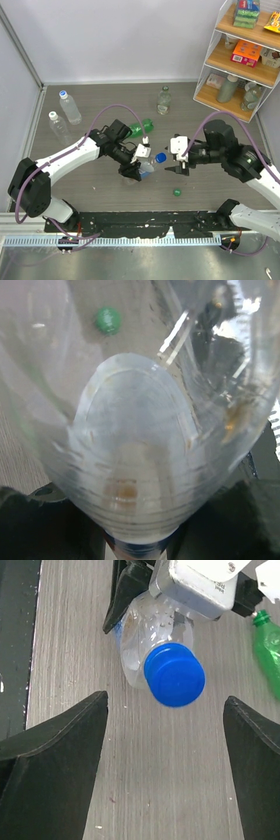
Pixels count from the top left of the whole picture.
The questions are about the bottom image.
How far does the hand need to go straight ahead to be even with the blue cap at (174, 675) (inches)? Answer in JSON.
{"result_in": 0.3}
